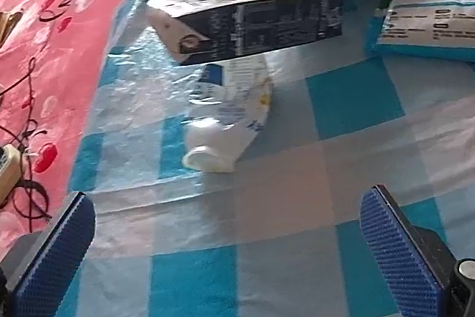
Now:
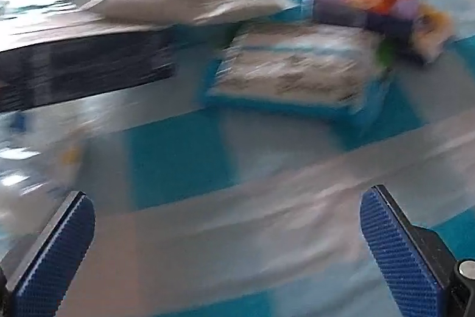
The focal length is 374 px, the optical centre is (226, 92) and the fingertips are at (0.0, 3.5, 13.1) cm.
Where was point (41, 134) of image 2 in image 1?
[231, 84]
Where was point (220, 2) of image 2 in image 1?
out of view
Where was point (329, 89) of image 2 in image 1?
[472, 34]
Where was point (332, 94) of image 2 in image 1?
out of view
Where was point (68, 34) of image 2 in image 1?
out of view
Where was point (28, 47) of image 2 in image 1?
[223, 7]
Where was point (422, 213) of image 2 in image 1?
out of view
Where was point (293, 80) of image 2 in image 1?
[442, 28]
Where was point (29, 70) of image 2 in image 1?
[226, 26]
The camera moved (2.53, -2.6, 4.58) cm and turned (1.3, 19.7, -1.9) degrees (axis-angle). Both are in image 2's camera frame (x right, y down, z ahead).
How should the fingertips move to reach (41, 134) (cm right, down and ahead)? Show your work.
Match in image 1: (231, 84)
Lens distortion: too large to triangulate
Depth ≈ 19.6 cm
Right of the camera ≈ -10.7 cm
Down from the camera ≈ 2.4 cm
Offset = (right, down, depth) − fingertips = (-10.7, 2.4, 19.6) − (0.0, 3.5, 13.1) = (-10.7, -1.1, 6.5) cm
Between the fingers? no
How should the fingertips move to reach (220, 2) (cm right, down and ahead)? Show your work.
Match in image 1: out of view, so can't triangulate
Depth ≈ 22.9 cm
Right of the camera = (x − centre x) × depth / focal length = (220 − 226) × 22.9 / 374 = -0.4 cm
Down from the camera = (y − centre y) × depth / focal length = (2 − 92) × 22.9 / 374 = -5.5 cm
Offset = (right, down, depth) − fingertips = (-0.4, -5.5, 22.9) − (0.0, 3.5, 13.1) = (-0.4, -9.0, 9.8) cm
Between the fingers? no
